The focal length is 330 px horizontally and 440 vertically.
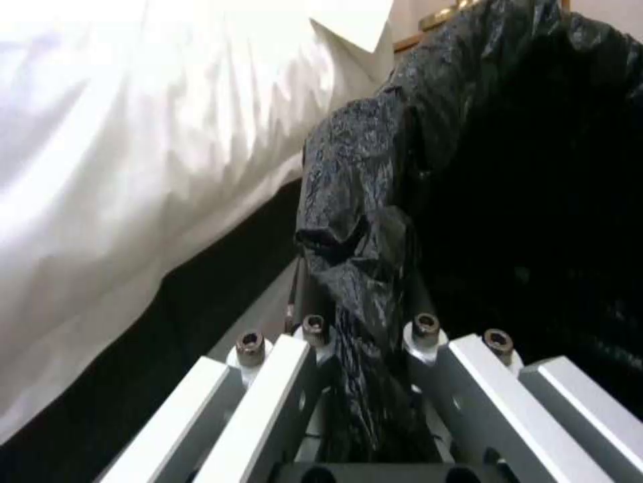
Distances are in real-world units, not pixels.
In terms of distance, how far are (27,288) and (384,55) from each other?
2.245ft

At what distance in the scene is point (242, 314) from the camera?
51.6 centimetres

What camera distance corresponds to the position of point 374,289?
0.096 m

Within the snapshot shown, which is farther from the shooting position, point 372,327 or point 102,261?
point 102,261

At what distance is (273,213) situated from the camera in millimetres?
568

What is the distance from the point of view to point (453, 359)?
0.080 metres

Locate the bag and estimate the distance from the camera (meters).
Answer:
(362, 270), 0.099 meters

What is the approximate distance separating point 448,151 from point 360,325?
0.228 feet

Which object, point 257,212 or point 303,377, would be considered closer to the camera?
point 303,377

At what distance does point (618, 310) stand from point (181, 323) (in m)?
0.426

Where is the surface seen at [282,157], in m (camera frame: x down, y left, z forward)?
(-0.102, 0.064, 0.511)

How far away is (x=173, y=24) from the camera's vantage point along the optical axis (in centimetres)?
38.0

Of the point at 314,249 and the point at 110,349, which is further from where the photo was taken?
the point at 110,349

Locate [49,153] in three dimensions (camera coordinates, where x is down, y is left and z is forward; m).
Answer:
(-0.052, 0.210, 0.249)

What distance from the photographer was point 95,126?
0.276 meters

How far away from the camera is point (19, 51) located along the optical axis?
0.250 m

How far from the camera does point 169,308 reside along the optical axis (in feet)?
1.332

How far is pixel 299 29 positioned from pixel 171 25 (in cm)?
27.0
